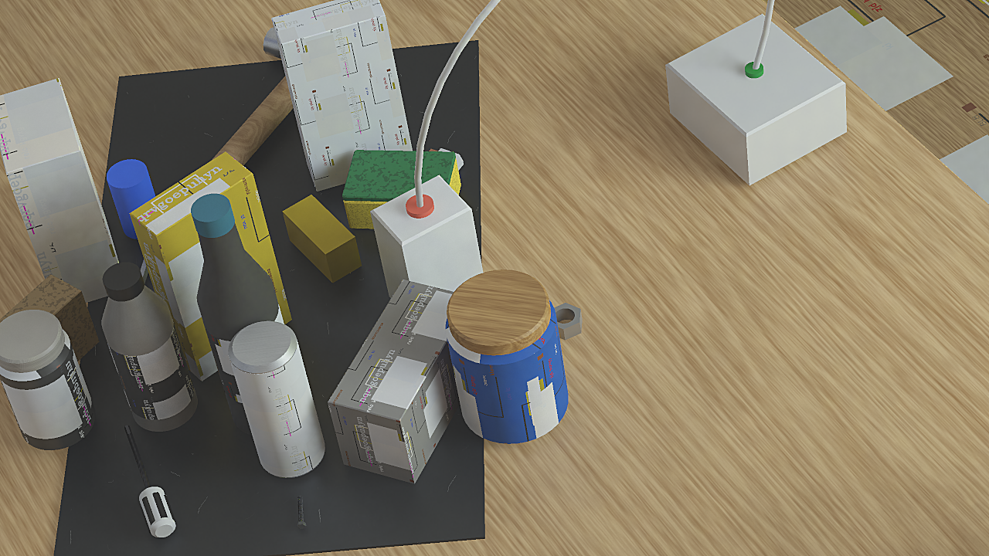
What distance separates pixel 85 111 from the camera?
2.307m

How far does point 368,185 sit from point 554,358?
0.966 ft

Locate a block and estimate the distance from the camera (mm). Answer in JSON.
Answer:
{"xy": [322, 239], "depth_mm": 2100}

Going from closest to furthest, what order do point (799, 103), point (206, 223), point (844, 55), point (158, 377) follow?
1. point (206, 223)
2. point (158, 377)
3. point (799, 103)
4. point (844, 55)

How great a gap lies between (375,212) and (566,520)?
30.1 cm

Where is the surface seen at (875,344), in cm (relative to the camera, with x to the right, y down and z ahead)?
(30.5, 5.3, 199.4)

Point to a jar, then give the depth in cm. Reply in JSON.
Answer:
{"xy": [44, 381], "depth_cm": 195.6}

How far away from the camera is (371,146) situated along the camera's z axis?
2.172 m

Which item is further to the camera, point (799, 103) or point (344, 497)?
point (799, 103)

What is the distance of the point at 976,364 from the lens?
1967 millimetres

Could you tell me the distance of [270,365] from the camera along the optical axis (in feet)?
6.150

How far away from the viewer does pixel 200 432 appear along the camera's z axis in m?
2.014

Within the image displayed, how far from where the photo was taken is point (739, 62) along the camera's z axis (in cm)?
215.0

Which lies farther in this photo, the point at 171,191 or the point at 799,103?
the point at 799,103

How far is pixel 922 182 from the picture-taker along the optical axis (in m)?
2.113

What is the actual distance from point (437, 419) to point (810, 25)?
1429mm

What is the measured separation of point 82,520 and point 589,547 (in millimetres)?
404

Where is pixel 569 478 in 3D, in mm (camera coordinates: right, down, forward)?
(58, 156, 1939)

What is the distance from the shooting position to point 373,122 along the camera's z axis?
2154 mm
